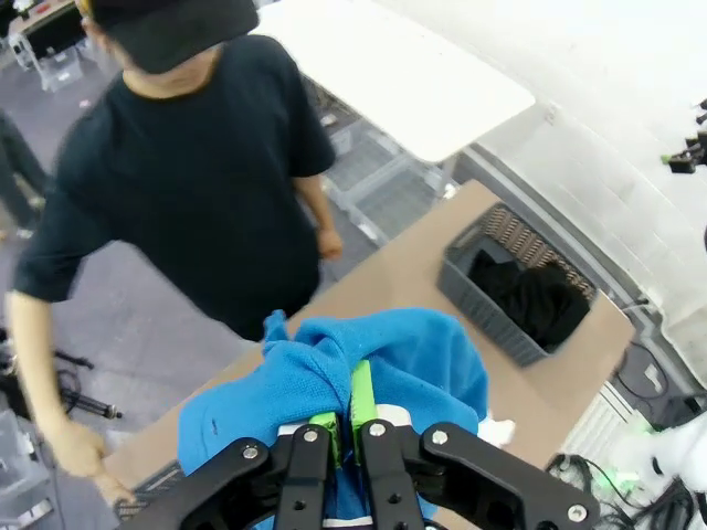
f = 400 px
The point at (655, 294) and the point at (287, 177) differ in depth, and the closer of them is the point at (287, 177).
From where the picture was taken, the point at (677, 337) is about 159 cm away.
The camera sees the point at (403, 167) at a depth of 213 cm.
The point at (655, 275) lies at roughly 164 cm from the camera.
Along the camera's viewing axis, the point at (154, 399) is 156 cm out.
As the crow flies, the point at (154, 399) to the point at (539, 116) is 227 cm.
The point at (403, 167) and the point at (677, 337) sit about 179 cm from each other.
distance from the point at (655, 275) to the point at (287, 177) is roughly 194 cm
